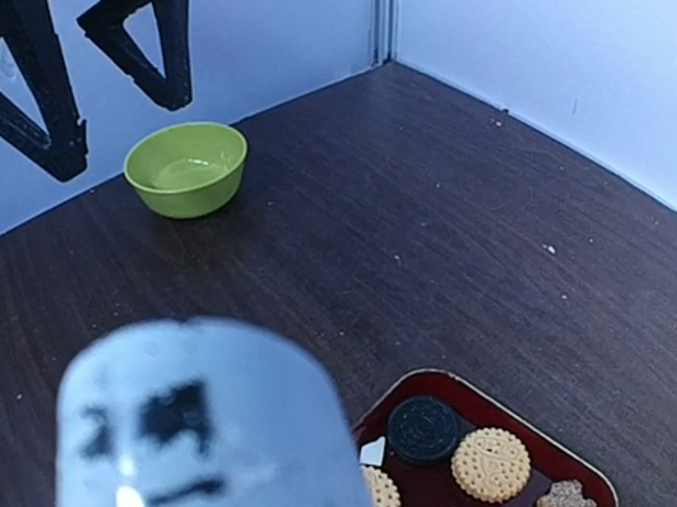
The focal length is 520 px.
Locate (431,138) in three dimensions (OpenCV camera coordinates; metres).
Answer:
(0.105, -0.127, 0.560)

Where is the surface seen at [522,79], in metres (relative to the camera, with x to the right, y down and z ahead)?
(0.234, -0.217, 0.598)

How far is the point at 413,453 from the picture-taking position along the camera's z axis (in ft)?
0.94

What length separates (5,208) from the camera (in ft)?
1.60

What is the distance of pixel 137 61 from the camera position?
0.24m

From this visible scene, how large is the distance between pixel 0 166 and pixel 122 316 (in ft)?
0.83

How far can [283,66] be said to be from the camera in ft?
2.13

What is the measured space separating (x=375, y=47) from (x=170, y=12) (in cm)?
57.3

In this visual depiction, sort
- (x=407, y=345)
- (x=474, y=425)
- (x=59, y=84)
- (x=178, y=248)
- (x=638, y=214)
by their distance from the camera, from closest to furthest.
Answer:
1. (x=59, y=84)
2. (x=474, y=425)
3. (x=407, y=345)
4. (x=178, y=248)
5. (x=638, y=214)

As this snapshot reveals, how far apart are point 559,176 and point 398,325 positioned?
274 mm

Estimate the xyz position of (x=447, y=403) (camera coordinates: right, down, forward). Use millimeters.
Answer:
(69, 93, 311)

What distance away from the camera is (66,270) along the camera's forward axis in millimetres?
408

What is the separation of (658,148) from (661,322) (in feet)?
0.74

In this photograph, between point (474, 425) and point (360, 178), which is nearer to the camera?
point (474, 425)

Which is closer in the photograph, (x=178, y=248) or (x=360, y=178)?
(x=178, y=248)

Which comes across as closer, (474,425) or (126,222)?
(474,425)

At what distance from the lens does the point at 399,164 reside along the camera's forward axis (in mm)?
519

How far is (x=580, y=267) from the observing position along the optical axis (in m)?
0.42

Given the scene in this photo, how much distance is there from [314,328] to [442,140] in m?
0.29

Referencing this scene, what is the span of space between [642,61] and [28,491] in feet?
2.19

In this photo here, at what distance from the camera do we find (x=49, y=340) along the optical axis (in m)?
0.35

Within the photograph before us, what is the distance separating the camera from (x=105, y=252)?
0.42m

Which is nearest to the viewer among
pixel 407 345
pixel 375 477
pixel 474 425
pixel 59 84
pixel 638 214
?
pixel 59 84
